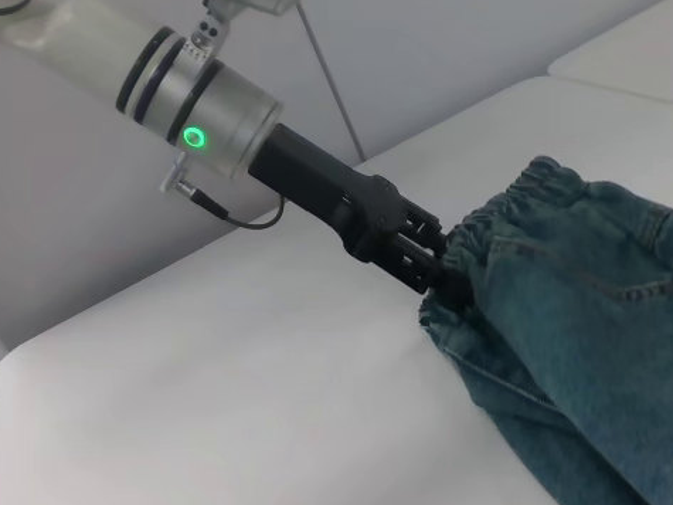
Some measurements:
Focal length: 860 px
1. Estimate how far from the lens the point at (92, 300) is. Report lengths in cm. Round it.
The point at (92, 300) sits about 84 centimetres away.
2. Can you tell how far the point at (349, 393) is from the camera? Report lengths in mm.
Somewhere near 520 millimetres.
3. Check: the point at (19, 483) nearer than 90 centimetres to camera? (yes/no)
yes
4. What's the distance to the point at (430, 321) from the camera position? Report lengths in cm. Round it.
Its depth is about 52 centimetres.
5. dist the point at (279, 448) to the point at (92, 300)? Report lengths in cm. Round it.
That's roughly 40 centimetres.
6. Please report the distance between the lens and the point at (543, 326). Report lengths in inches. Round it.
18 inches.
